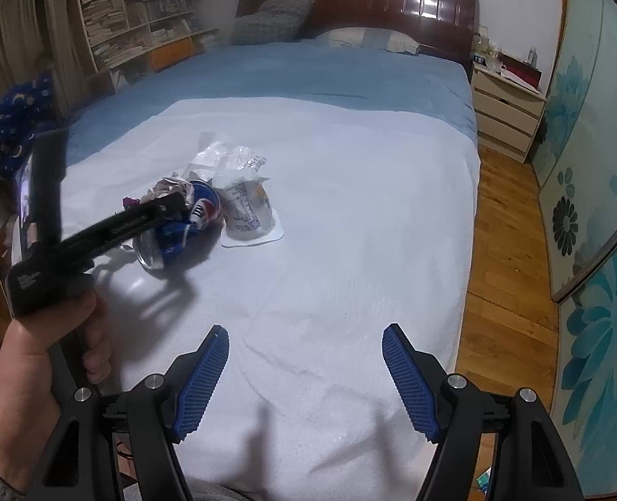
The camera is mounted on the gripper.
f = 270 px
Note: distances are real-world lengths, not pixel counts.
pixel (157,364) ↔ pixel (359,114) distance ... 55.6 centimetres
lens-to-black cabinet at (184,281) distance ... not in view
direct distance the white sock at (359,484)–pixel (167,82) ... not in the image
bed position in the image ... (306,74)
